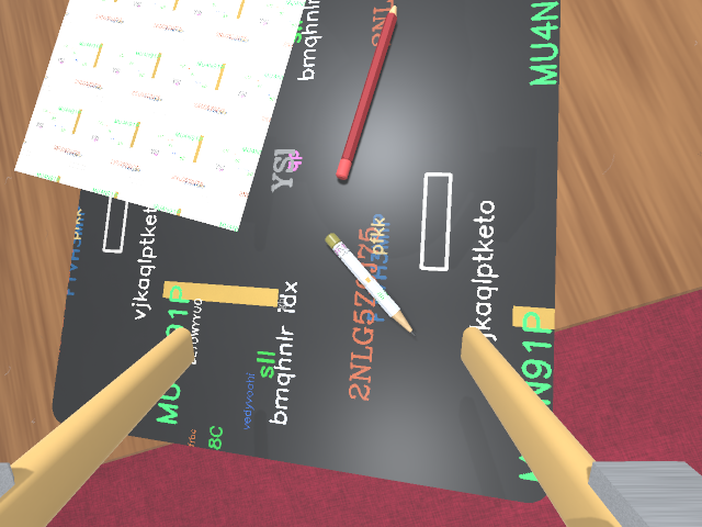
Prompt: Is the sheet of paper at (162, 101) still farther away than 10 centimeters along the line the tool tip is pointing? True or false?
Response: True

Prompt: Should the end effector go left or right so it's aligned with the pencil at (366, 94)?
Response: right

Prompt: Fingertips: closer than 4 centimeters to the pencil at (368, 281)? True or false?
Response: False

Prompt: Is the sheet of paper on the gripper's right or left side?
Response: left

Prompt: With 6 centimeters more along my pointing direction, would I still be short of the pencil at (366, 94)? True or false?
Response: True

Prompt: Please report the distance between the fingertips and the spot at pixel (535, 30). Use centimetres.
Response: 23

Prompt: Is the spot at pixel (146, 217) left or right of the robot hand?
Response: left

